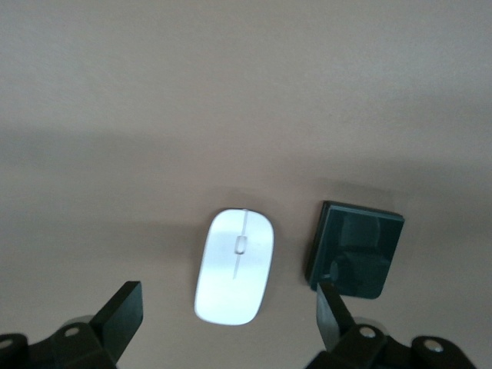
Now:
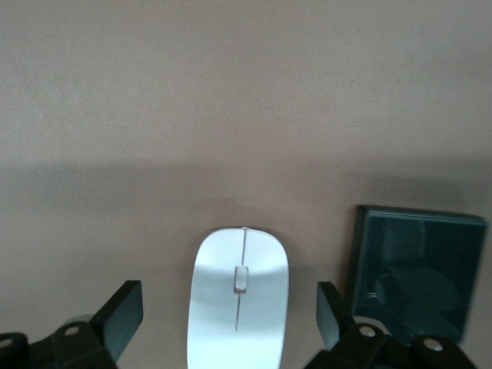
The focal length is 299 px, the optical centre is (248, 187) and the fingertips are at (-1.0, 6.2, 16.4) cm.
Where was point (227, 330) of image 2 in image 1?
[227, 279]
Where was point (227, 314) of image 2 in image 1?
[228, 268]
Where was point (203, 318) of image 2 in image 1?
[211, 270]
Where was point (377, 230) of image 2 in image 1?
[334, 219]
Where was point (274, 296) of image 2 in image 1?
[262, 258]
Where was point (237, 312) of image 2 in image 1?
[235, 267]
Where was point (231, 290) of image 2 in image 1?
[232, 252]
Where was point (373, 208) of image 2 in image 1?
[333, 204]
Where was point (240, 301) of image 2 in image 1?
[238, 259]
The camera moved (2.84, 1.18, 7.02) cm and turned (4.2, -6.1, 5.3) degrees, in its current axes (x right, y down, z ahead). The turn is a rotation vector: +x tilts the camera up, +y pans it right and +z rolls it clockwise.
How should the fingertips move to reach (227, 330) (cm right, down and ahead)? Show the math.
Match in image 1: (227, 279)
Lens distortion: small
Corrected for the turn = (227, 279) rotated by (-4.2, 6.1, -5.3) degrees = (269, 304)
Disparity in x = 269 − 227 = 42 px
Pixels from centre = 269 − 248 = 21 px
Depth = (focal length × move right − pixels from centre × move ahead) ÷ disparity = (299 × 2.84 − 21 × 7.02) ÷ 42 = (849.16 − 147.42) ÷ 42 = 701.74 ÷ 42 = 16.7 cm
Right of the camera = (x − centre x) × depth ÷ focal length = (227 − 248) × 16.7 ÷ 299 = -1.2 cm
Down from the camera = (y − centre y) × depth ÷ focal length = (330 − 187) × 16.7 ÷ 299 = 8.0 cm
From the fingertips = (right, down, depth) − fingertips = (-1.2, 8.0, 16.7) − (-1.0, 6.2, 16.4) = (-0.2, 1.8, 0.3) cm
If I closed now, would that point be between the fingertips? no
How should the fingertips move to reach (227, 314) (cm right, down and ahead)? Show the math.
Match in image 1: (228, 268)
Lens distortion: small
Corrected for the turn = (228, 268) rotated by (-4.2, 6.1, -5.3) degrees = (269, 292)
Disparity in x = 269 − 227 = 42 px
Pixels from centre = 269 − 248 = 21 px
Depth = (focal length × move right − pixels from centre × move ahead) ÷ disparity = (299 × 2.84 − 21 × 7.02) ÷ 42 = (849.16 − 147.42) ÷ 42 = 701.74 ÷ 42 = 16.7 cm
Right of the camera = (x − centre x) × depth ÷ focal length = (227 − 248) × 16.7 ÷ 299 = -1.2 cm
Down from the camera = (y − centre y) × depth ÷ focal length = (314 − 187) × 16.7 ÷ 299 = 7.1 cm
From the fingertips = (right, down, depth) − fingertips = (-1.2, 7.1, 16.7) − (-1.0, 6.2, 16.4) = (-0.2, 0.9, 0.3) cm
If I closed now, would that point be between the fingertips? yes
